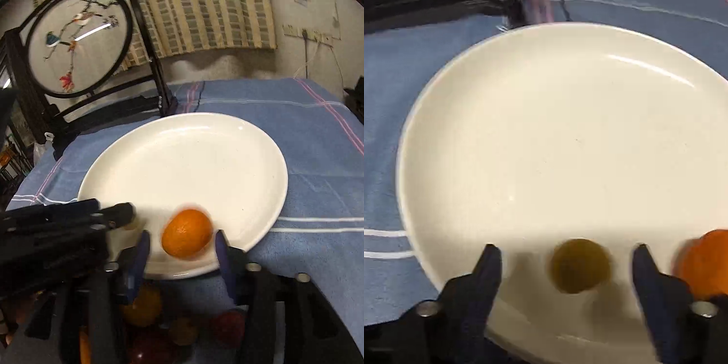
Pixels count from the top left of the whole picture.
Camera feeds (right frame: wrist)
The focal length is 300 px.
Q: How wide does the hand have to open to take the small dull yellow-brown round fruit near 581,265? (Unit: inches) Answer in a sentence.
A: Width-wise, the small dull yellow-brown round fruit near 581,265 comes in at 1.3 inches.
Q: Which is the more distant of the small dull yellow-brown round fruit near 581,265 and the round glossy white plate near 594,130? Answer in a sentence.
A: Between the round glossy white plate near 594,130 and the small dull yellow-brown round fruit near 581,265, the one that lies farther from the camera is the round glossy white plate.
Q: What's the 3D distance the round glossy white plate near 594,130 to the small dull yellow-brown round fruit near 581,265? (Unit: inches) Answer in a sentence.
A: The distance separating the round glossy white plate near 594,130 and the small dull yellow-brown round fruit near 581,265 is roughly 3.8 inches.
